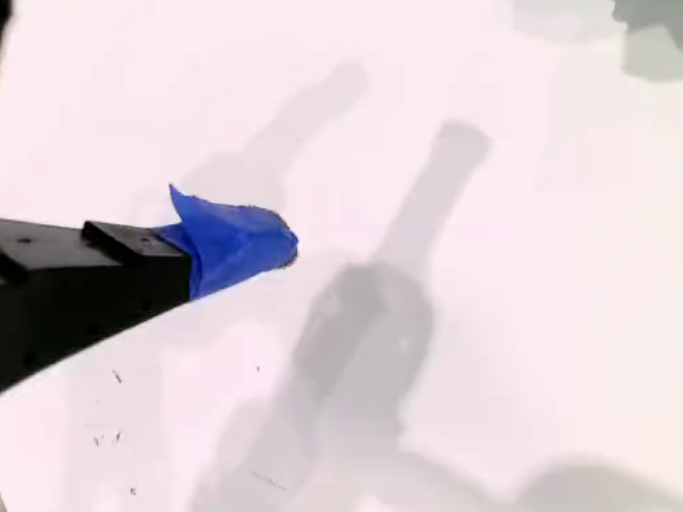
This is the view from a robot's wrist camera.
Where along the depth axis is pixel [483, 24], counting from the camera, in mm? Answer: 146 millimetres
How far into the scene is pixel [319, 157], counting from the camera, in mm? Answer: 164 millimetres
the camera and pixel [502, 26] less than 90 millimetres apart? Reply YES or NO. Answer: NO
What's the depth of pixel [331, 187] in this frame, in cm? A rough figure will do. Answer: 16 centimetres
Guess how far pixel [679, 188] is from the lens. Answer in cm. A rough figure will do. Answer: 11 centimetres
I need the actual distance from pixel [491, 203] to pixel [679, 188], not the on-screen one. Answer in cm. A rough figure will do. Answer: 4 centimetres
